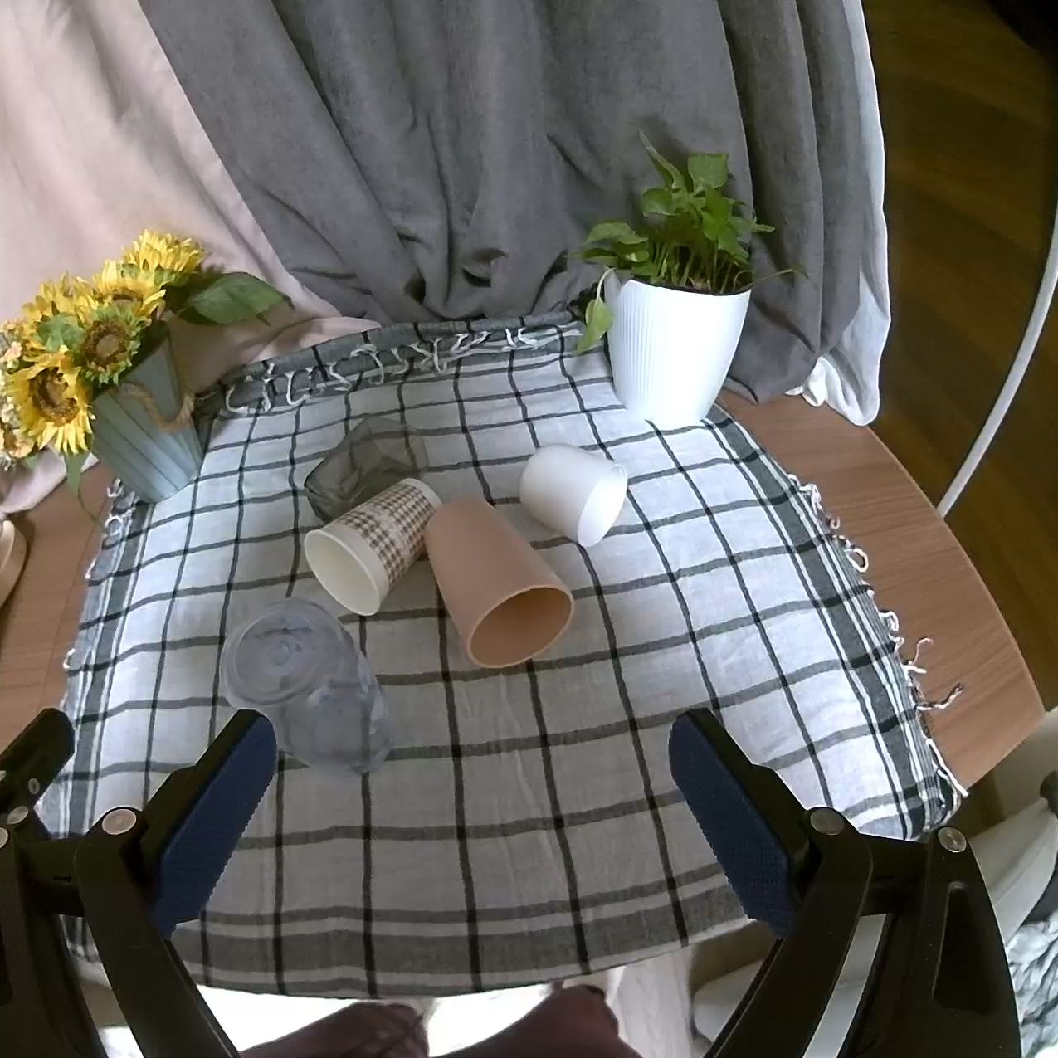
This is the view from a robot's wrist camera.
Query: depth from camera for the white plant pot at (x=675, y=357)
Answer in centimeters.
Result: Its depth is about 41.1 centimeters.
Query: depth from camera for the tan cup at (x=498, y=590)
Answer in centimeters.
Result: Its depth is about 30.0 centimeters.
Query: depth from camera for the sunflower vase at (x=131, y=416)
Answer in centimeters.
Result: Its depth is about 40.4 centimeters.
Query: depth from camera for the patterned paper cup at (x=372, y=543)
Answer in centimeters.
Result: Its depth is about 34.3 centimeters.
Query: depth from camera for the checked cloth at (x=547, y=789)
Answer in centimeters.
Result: Its depth is about 29.2 centimeters.
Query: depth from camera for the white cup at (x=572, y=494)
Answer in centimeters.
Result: Its depth is about 36.1 centimeters.
